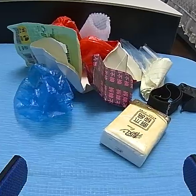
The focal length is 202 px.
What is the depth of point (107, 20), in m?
0.32
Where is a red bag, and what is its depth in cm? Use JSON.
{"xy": [93, 44], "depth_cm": 29.1}
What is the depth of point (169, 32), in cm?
41.0
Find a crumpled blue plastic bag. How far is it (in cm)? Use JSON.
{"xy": [43, 93], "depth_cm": 21.1}
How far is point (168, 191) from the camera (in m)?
0.18
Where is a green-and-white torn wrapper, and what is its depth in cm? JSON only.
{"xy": [51, 47], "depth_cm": 24.8}
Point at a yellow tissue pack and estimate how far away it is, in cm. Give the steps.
Position in the image: (136, 131)
Opposite edges: (115, 117), (157, 144)
Span in pixels = √((157 − 115)² + (144 − 117)²) = 50 px
Actual span ≈ 5.4 cm
Distance from the camera = focal length × actual span / span in pixels = 202 × 5.4 / 50 = 21.8 cm
